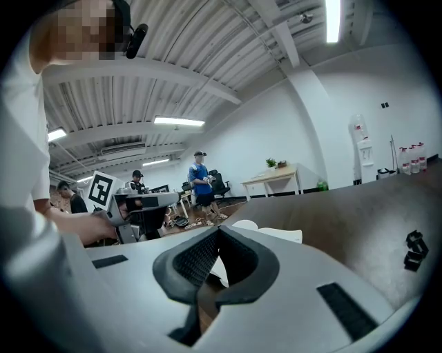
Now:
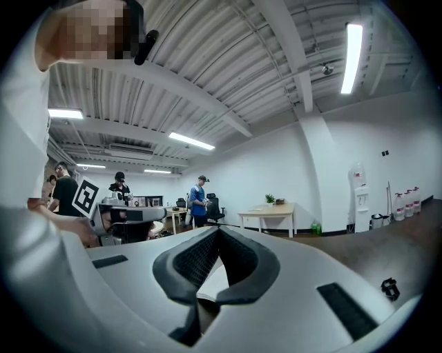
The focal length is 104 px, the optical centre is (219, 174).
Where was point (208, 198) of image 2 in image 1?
[211, 175]
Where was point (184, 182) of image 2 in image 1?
[184, 166]
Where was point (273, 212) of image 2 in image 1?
[276, 175]
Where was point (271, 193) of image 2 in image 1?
[271, 157]
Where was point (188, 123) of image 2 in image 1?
[171, 104]
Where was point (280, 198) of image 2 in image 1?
[282, 161]
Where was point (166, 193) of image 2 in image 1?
[170, 181]
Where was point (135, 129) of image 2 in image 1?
[121, 126]
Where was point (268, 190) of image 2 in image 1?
[268, 155]
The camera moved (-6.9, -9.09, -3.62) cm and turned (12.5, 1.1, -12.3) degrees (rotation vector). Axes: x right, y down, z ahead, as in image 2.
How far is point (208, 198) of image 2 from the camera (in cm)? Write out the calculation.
In image 1: (211, 175)
Lens distortion: small
With the camera's turn undone = (211, 175) rotated by (-12.5, -1.1, 12.3) degrees = (206, 196)
Shift in x = 206 - 208 = -2 px, too small to triangulate
Estimated depth ≈ 360.6 cm
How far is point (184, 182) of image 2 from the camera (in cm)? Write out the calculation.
In image 1: (184, 166)
Lens distortion: small
With the camera's turn undone = (184, 166) rotated by (-12.5, -1.1, 12.3) degrees = (182, 181)
Shift in x = 182 - 184 = -2 px, too small to triangulate
Estimated depth ≈ 550.3 cm
